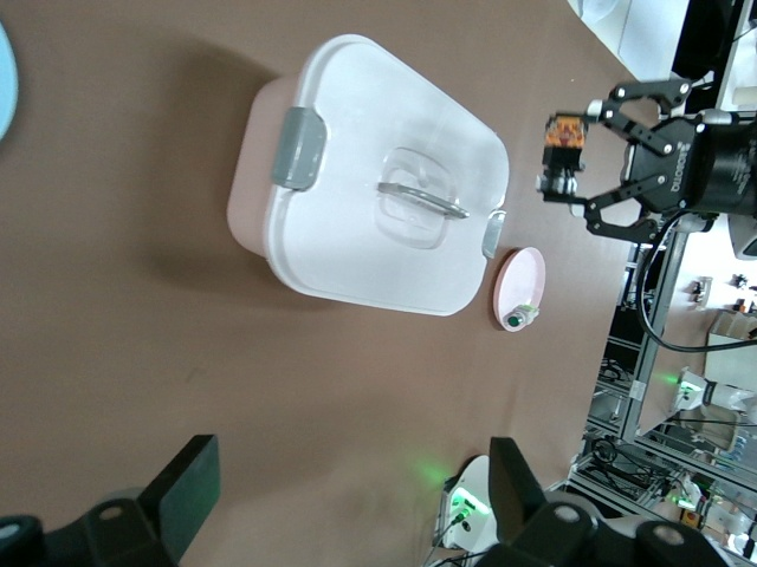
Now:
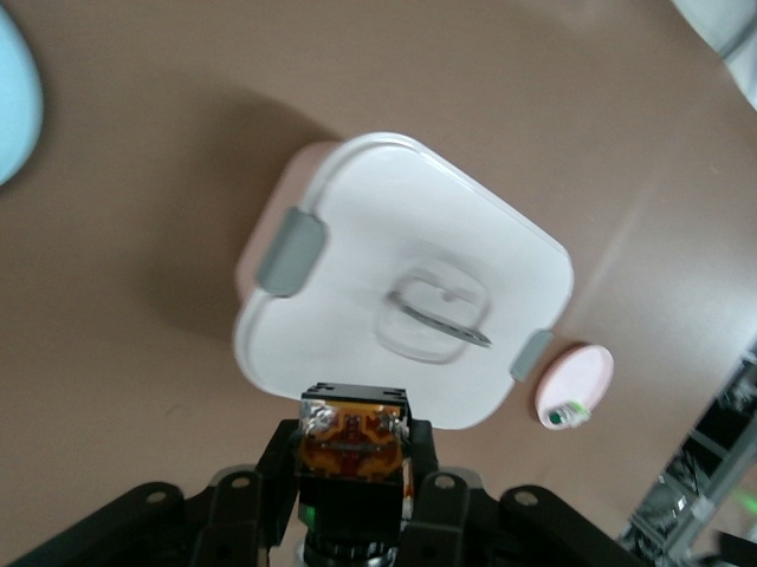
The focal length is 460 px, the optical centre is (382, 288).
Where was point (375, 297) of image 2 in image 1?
[369, 187]
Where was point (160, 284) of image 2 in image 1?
[156, 243]
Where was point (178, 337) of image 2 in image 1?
[183, 297]
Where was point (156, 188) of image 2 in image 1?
[135, 145]
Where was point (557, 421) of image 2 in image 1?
[516, 323]
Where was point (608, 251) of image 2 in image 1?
[515, 160]
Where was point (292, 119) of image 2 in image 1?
[242, 65]
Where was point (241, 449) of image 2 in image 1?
[263, 406]
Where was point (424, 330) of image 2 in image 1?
[411, 217]
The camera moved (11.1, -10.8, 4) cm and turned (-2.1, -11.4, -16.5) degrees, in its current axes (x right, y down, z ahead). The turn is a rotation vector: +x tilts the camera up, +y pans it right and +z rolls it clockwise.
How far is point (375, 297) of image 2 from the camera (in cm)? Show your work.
Match in image 1: (369, 187)
Lens distortion: small
Corrected for the turn = (369, 187) rotated by (2.1, 11.4, 16.5) degrees = (493, 181)
Disparity in x = 493 − 375 = 118 px
Pixels from centre = 493 − 382 = 111 px
Depth = (focal length × move right − pixels from centre × move ahead) / disparity = (460 × 11.1 − 111 × 4) / 118 = (5106 − 444) / 118 = 4662 / 118 = 39.5 cm
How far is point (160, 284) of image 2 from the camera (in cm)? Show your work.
Match in image 1: (156, 243)
Lens distortion: small
Corrected for the turn = (156, 243) rotated by (2.1, 11.4, 16.5) degrees = (281, 184)
Disparity in x = 281 − 160 = 121 px
Pixels from centre = 281 − 382 = -101 px
Depth = (focal length × move right − pixels from centre × move ahead) / disparity = (460 × 11.1 − (-101) × 4) / 121 = (5106 − (-404)) / 121 = 5510 / 121 = 45.5 cm
